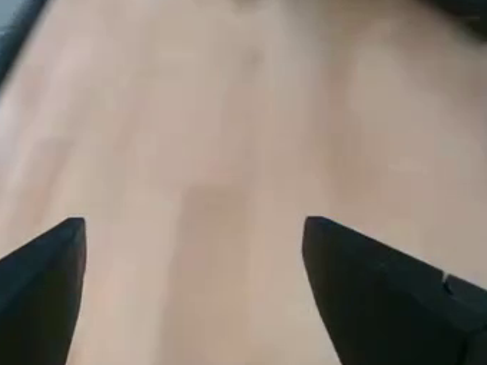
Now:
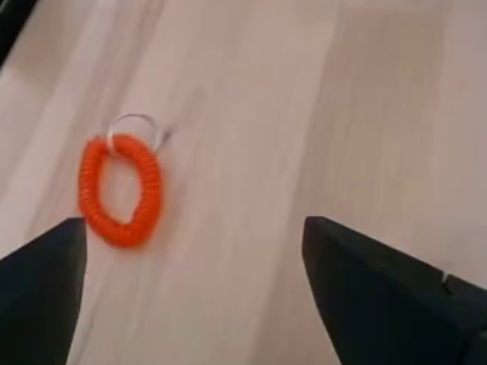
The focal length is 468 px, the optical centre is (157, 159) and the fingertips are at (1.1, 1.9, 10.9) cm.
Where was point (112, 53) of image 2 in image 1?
[17, 226]
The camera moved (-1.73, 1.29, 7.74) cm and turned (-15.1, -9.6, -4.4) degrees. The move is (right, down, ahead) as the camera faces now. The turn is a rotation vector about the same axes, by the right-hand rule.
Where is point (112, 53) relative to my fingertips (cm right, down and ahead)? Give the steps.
Match in image 1: (17, 226)
Lens distortion: small
Without the rotation = (17, 226) rotated by (15.1, 9.6, 4.4) degrees = (100, 94)
Shift in y = 94 − 53 = 41 px
Pixels from centre = 94 − 159 = -65 px
Depth = (focal length × move down − pixels from centre × move ahead) / shift = (468 × 1.29 − (-65) × 7.74) / 41 = (603.72 − (-503.1)) / 41 = 1106.82 / 41 = 27.0 cm
Right of the camera = (x − centre x) × depth / focal length = (112 − 157) × 27.0 / 468 = -2.6 cm
Down from the camera = (y − centre y) × depth / focal length = (53 − 159) × 27.0 / 468 = -6.1 cm
Offset = (right, down, depth) − fingertips = (-2.6, -6.1, 27.0) − (1.1, 1.9, 10.9) = (-3.7, -8.0, 16.1) cm
Between the fingers? no
